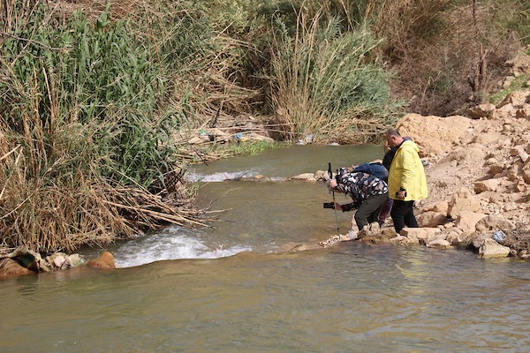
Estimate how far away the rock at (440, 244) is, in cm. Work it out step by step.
Endpoints: (425, 244), (451, 244)
Actual size ~ 26.4 cm
Apparent size = 451 - 425 = 26 px
Focal length ~ 1170 px
Distance = focal length * actual size / apparent size = 1170 * 26.4 / 26 = 1188.0 cm
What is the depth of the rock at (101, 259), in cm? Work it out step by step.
Endpoints: (86, 262), (115, 262)
Actual size ~ 28.2 cm
Apparent size = 115 - 86 = 29 px
Distance = focal length * actual size / apparent size = 1170 * 28.2 / 29 = 1137.7 cm
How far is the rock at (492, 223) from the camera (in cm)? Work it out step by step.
Endpoints: (475, 225), (512, 225)
Actual size ~ 38.5 cm
Apparent size = 512 - 475 = 37 px
Distance = focal length * actual size / apparent size = 1170 * 38.5 / 37 = 1217.4 cm
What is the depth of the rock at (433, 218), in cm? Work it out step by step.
Endpoints: (416, 219), (447, 219)
Actual size ~ 34.8 cm
Apparent size = 447 - 416 = 31 px
Distance = focal length * actual size / apparent size = 1170 * 34.8 / 31 = 1313.4 cm
